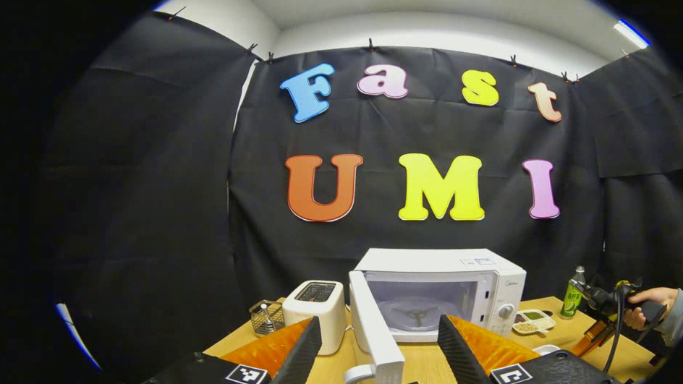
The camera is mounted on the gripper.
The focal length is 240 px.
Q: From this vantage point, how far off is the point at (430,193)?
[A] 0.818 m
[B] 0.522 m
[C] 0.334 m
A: A
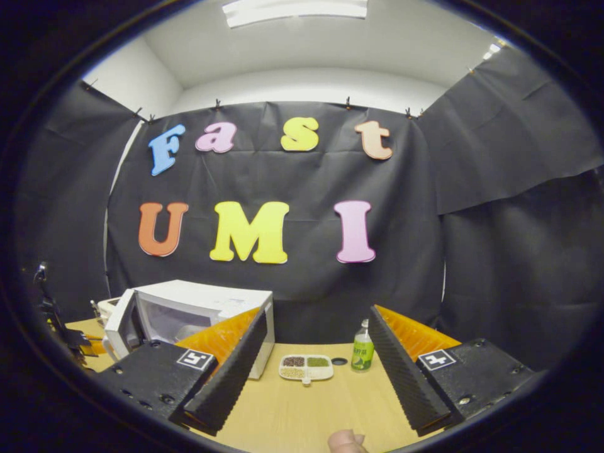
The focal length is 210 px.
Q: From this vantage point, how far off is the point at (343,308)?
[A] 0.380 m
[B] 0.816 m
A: B
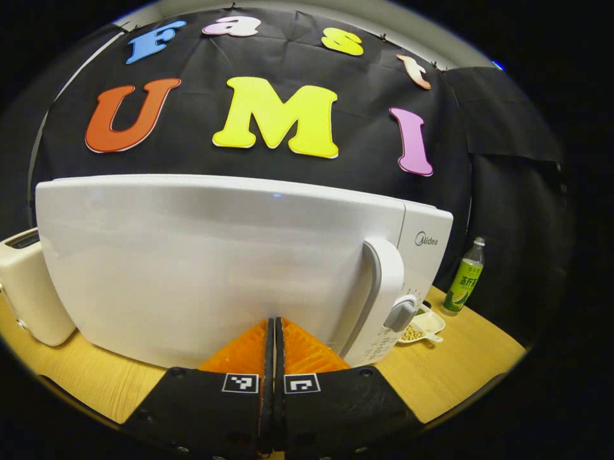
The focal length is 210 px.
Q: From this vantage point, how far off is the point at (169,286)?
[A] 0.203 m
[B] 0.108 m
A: B
